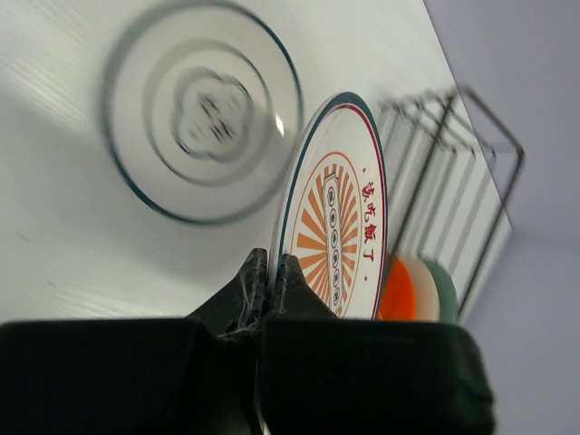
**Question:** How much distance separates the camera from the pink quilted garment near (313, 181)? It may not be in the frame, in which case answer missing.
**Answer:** missing

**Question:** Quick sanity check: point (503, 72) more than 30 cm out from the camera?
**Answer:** yes

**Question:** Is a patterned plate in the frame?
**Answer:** yes

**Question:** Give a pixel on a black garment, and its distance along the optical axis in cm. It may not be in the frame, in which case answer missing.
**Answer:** missing

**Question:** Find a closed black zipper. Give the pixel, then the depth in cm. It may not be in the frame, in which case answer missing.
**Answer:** missing

